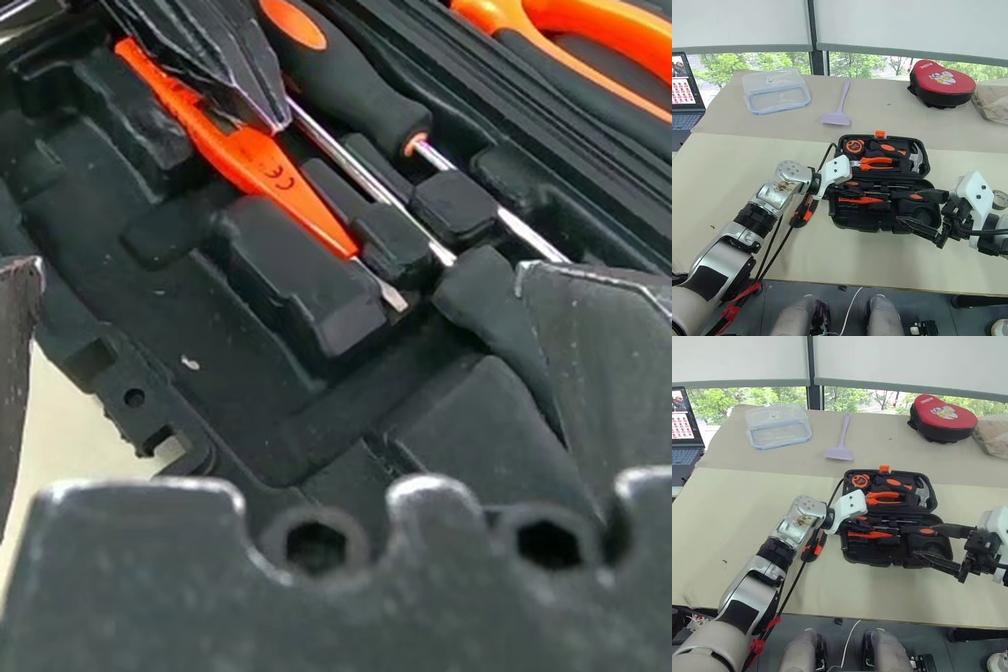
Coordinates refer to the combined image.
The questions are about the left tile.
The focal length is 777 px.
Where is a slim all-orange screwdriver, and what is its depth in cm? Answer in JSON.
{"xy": [237, 147], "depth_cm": 22.1}
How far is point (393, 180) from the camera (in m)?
0.217
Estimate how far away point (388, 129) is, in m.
0.225
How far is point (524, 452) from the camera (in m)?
0.170
